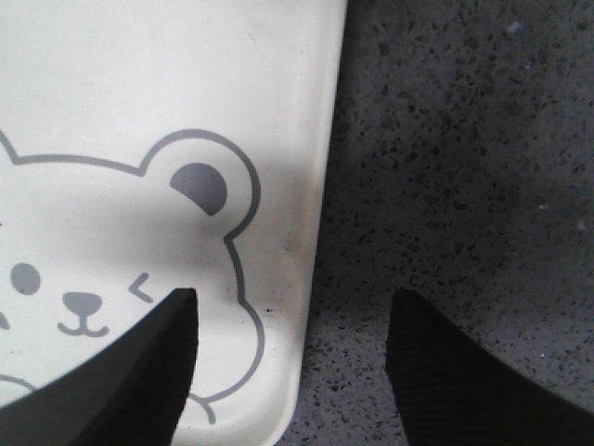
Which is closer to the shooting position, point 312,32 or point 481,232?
point 312,32

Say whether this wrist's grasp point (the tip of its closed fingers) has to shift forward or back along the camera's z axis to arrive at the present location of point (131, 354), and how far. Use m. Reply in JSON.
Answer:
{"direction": "back", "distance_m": 0.037}

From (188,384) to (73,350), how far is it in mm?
72

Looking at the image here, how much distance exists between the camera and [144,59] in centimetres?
12.9

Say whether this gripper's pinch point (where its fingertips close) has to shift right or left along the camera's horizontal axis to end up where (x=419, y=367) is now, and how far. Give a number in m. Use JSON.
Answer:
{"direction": "right", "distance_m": 0.025}

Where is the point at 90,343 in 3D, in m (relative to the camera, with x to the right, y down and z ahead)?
(-0.070, 0.046, 0.156)

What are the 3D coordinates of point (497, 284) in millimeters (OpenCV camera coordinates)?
(65, 26, 151)

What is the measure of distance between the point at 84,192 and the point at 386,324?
105 millimetres

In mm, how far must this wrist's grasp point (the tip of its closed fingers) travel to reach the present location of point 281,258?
29

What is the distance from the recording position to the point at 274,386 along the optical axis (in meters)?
0.16

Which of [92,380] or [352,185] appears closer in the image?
[92,380]

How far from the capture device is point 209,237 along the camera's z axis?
0.14 metres

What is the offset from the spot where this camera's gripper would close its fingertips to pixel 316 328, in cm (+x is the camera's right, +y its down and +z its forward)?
(0.6, 1.1, 3.5)

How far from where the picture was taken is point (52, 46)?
0.13 metres

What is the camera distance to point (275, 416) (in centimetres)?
16.5

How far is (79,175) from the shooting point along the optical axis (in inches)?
5.45

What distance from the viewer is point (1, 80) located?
13.2cm

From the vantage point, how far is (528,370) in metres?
0.16

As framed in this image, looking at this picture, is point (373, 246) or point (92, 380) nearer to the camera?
point (92, 380)

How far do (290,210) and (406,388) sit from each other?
0.06 meters

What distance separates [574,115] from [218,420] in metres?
0.15

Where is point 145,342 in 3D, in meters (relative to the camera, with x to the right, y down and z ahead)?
(-0.029, 0.026, 0.088)

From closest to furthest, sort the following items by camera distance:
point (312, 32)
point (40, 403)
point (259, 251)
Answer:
point (40, 403), point (312, 32), point (259, 251)

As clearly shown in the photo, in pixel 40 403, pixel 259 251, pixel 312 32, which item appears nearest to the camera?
pixel 40 403

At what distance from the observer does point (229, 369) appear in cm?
15.9

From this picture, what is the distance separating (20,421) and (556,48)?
0.15 m
